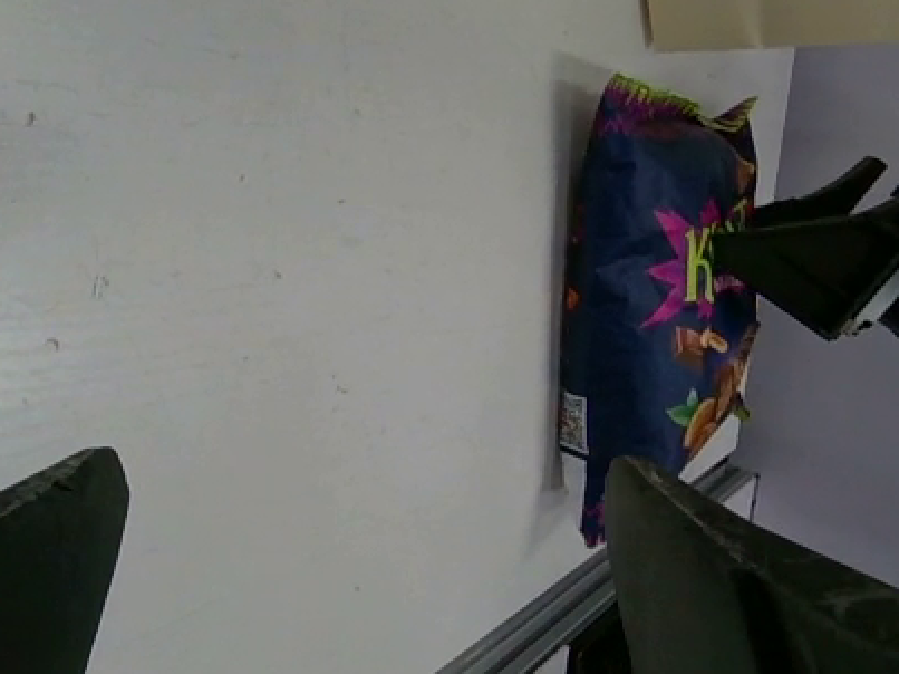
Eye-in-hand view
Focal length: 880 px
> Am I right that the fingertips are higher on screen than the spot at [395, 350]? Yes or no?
No.
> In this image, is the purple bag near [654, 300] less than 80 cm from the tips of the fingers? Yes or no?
Yes.
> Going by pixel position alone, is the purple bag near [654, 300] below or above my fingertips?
Above.
